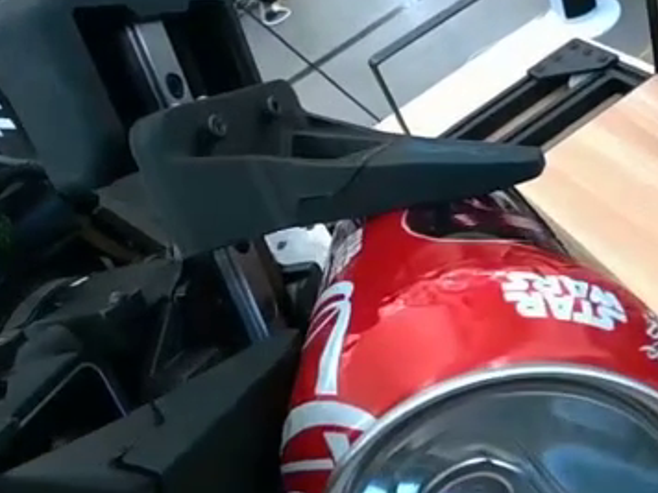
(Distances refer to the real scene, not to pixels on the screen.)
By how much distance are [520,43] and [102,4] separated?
54.5 centimetres

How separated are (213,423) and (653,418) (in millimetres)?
52

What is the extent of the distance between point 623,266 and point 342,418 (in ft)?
1.016

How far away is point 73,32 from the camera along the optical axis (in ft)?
0.473

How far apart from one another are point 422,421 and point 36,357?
0.104 meters

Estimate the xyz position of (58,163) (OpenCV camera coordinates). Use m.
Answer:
(-0.063, -0.020, 0.155)

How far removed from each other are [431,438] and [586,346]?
0.021 metres

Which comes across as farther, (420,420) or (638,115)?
(638,115)

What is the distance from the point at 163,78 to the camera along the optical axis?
0.501 feet

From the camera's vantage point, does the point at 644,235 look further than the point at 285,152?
Yes

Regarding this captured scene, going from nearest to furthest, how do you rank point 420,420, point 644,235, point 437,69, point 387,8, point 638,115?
point 420,420 < point 644,235 < point 638,115 < point 437,69 < point 387,8

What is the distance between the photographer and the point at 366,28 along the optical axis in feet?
8.917

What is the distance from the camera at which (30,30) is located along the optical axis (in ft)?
0.470

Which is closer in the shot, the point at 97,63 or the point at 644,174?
the point at 97,63

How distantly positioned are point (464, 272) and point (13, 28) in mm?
120

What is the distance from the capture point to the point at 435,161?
0.364 feet

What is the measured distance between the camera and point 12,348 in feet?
0.459

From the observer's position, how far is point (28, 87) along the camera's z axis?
0.151m

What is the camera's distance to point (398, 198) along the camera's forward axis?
0.372ft

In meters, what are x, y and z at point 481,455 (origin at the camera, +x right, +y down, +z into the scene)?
(0.018, 0.024, 0.067)

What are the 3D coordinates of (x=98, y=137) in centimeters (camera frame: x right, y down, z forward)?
(-5.2, -2.5, 14.8)

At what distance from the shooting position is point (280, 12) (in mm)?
3349

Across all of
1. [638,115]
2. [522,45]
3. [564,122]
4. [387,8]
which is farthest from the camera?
[387,8]
